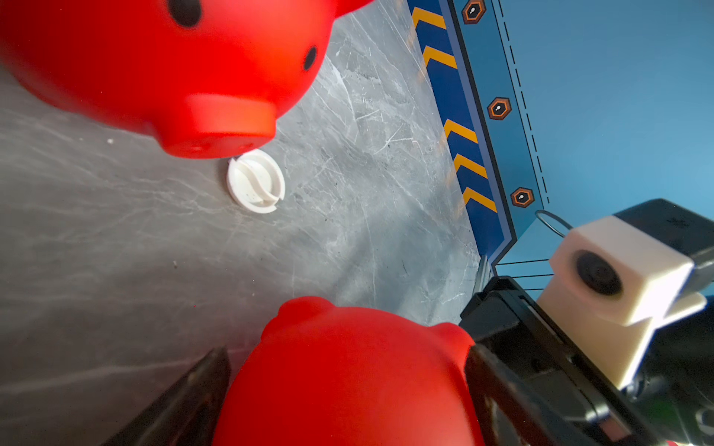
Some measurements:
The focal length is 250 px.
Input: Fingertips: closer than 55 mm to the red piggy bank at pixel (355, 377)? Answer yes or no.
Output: Yes.
